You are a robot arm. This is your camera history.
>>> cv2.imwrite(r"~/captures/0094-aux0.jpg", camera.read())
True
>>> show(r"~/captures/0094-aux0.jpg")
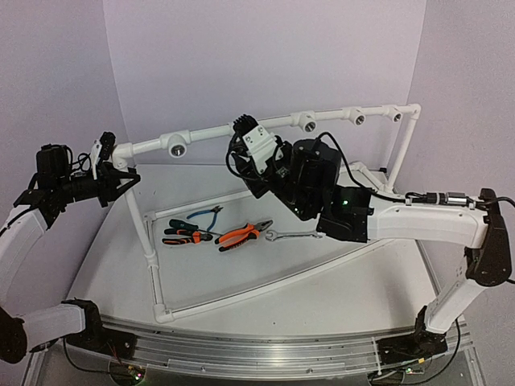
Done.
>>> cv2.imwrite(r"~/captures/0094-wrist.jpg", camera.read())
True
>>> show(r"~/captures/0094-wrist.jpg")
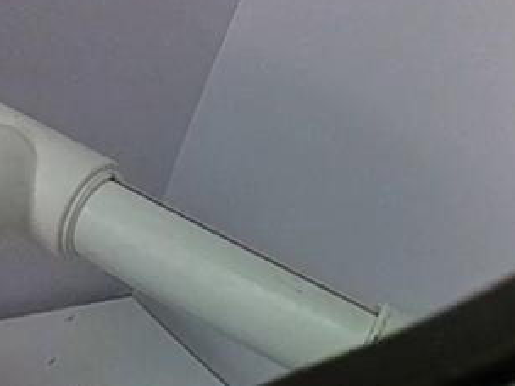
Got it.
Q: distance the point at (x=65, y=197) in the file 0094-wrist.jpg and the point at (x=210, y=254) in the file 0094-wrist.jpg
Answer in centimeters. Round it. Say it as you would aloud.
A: Four centimetres
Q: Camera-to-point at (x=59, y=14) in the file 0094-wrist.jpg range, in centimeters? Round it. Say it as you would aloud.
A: Fifty-eight centimetres
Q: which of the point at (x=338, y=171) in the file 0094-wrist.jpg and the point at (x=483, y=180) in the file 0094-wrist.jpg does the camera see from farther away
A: The point at (x=338, y=171) in the file 0094-wrist.jpg
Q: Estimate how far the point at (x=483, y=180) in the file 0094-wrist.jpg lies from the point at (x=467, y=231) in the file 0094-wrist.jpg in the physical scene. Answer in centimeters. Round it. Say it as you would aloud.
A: Five centimetres
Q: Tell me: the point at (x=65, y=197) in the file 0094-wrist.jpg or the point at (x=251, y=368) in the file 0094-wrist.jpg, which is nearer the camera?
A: The point at (x=65, y=197) in the file 0094-wrist.jpg
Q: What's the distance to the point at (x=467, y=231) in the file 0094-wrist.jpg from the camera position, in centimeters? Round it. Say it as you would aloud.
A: Fifty-six centimetres
